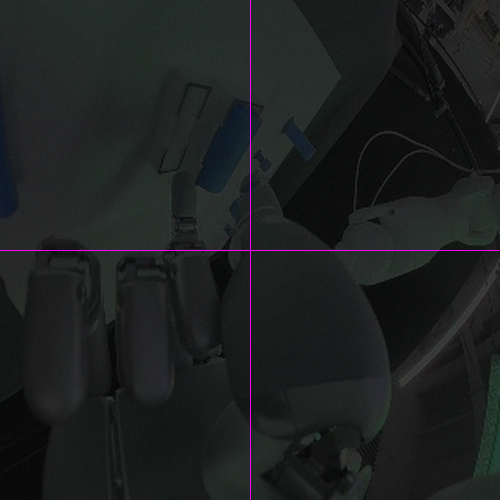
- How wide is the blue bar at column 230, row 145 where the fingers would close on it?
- 2.1 centimeters.
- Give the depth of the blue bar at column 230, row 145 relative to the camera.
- 14.1 centimeters.
